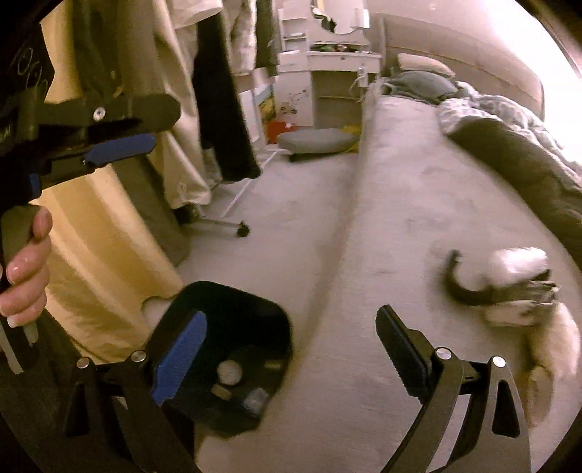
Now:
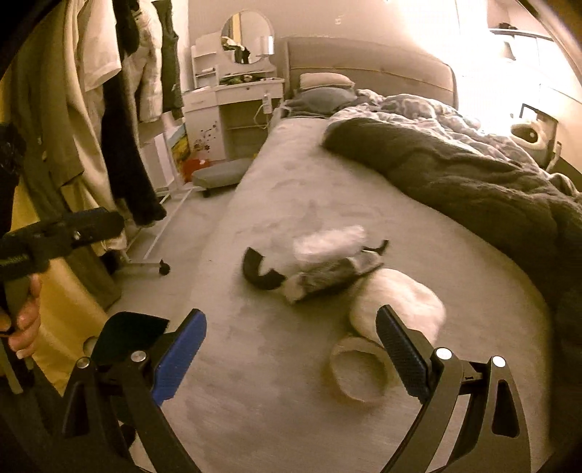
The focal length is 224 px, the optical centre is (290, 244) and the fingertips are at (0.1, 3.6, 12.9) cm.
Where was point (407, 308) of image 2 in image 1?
[574, 344]
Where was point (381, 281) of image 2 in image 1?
[562, 315]
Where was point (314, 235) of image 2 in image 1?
[512, 253]
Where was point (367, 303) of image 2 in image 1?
[555, 336]
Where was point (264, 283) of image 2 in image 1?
[471, 298]
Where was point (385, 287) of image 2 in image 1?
[565, 322]
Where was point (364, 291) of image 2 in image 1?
[552, 323]
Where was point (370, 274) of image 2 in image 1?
[553, 306]
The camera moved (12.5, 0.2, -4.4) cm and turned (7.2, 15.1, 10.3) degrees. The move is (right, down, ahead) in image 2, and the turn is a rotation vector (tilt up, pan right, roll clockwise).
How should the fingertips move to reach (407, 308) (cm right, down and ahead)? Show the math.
Match in image 1: (574, 344)
Lens distortion: too large to triangulate
Depth ≈ 12.9 cm
Right of the camera ≈ 7.8 cm
Down from the camera ≈ 4.2 cm
From the fingertips = (right, down, depth) - fingertips = (7.8, 4.2, 12.9) - (0.1, 3.6, 12.9) = (7.7, 0.6, 0.0) cm
Would closing now pinch that exact spot? no
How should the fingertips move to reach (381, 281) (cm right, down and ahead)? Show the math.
Match in image 1: (562, 315)
Lens distortion: too large to triangulate
Depth ≈ 14.9 cm
Right of the camera ≈ 6.5 cm
Down from the camera ≈ 2.6 cm
From the fingertips = (right, down, depth) - fingertips = (6.5, 2.6, 14.9) - (0.1, 3.6, 12.9) = (6.4, -1.0, 2.0) cm
Would closing now pinch that exact spot? no
